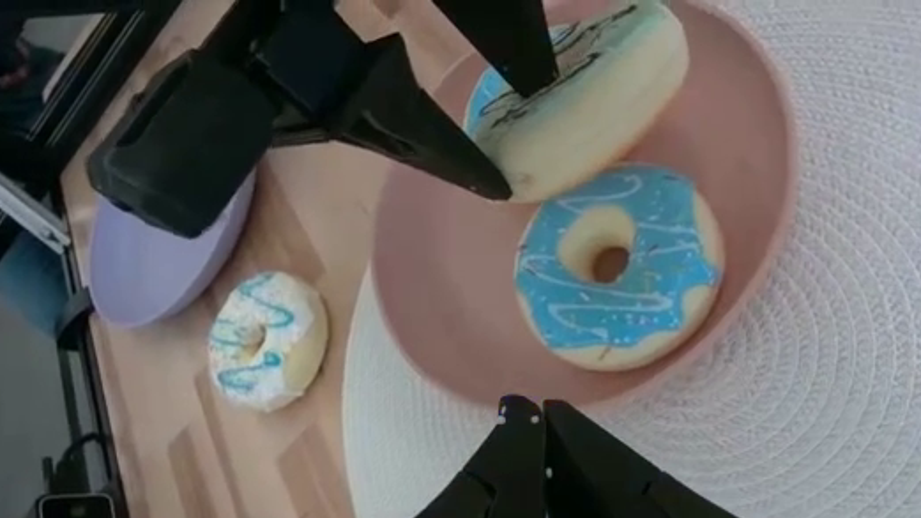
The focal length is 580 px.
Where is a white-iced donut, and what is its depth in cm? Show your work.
Pixel: (266, 340)
Opposite edges: (246, 407), (290, 275)
Apparent size = √((290 − 246)² + (407 − 275)²) = 139 px
Physical size ≈ 7.8 cm
Depth = focal length × physical size ÷ apparent size = 580 × 7.8 ÷ 139 = 32.5 cm
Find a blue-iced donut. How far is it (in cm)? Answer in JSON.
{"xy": [614, 266], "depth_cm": 23.3}
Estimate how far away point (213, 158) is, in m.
0.121
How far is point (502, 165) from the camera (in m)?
0.189
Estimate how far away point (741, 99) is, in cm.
22.2
